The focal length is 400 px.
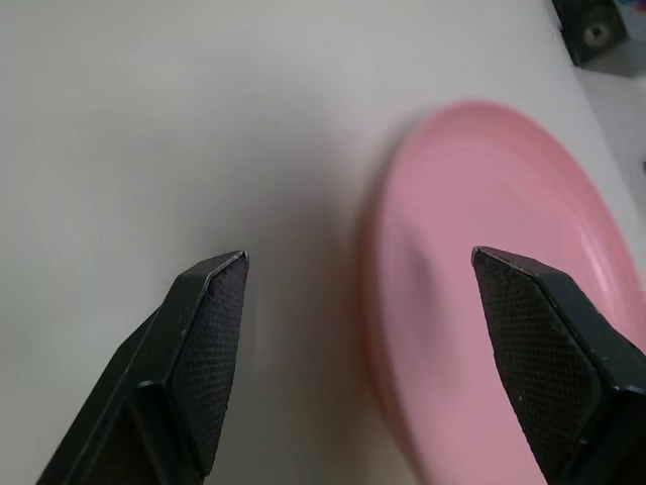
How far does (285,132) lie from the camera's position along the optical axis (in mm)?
137

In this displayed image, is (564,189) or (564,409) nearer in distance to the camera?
(564,409)

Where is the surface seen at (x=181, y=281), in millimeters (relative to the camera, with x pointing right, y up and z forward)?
(-26, -8, 75)

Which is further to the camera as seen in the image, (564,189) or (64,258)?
(564,189)

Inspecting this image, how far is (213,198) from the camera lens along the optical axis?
115mm

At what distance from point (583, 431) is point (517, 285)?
0.028 meters

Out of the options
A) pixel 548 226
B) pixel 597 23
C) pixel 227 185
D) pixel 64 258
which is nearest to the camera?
pixel 64 258

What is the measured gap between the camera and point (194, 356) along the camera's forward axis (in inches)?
2.59

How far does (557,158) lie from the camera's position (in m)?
0.216

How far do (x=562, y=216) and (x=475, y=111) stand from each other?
0.293 ft

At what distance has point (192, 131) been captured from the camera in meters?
0.117

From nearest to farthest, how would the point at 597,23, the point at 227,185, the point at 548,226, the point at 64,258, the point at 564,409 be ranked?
the point at 564,409
the point at 64,258
the point at 227,185
the point at 548,226
the point at 597,23

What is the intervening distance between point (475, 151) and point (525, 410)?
0.475 feet

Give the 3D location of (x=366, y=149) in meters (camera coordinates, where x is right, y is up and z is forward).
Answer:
(0.019, 0.036, 0.155)

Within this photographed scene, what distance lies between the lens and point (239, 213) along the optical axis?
0.117m

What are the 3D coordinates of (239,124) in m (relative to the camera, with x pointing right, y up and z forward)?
(-0.026, 0.038, 0.127)

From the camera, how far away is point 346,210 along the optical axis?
0.138 meters

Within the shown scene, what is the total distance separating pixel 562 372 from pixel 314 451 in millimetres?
62

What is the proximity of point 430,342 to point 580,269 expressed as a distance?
14.8 centimetres

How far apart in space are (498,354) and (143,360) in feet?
0.243

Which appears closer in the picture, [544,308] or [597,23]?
[544,308]

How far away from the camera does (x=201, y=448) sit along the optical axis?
0.067 m

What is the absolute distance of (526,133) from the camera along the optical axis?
0.207m
